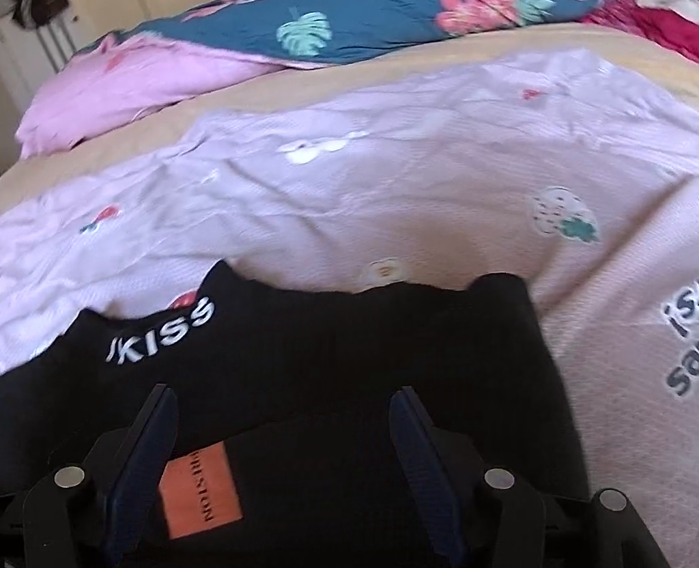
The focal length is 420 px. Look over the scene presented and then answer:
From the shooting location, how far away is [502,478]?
0.251 ft

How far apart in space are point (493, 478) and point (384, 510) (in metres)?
0.102

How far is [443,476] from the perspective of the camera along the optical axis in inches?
3.15

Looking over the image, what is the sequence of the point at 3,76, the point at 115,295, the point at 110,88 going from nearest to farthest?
the point at 115,295
the point at 110,88
the point at 3,76

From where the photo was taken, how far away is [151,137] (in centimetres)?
70.4

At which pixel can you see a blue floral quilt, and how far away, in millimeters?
[390,5], 694 millimeters

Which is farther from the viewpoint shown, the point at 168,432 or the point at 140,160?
the point at 140,160

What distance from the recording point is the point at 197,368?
0.243m

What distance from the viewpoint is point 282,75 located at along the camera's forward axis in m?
0.793

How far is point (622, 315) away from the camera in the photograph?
0.690ft

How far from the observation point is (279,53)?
2.526ft

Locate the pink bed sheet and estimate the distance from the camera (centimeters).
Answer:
(424,197), 33.1 centimeters

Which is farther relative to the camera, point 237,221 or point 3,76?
point 3,76

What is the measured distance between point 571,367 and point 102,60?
1.227 m

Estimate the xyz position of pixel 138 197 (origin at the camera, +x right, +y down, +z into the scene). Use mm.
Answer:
(-256, -108, 461)

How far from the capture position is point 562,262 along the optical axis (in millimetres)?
244

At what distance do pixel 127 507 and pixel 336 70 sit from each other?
79.1 centimetres

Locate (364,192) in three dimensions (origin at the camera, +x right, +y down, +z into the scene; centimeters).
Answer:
(1.4, -7.8, 35.6)

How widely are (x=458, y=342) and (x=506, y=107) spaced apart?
330 millimetres

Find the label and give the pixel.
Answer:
[200, 497]
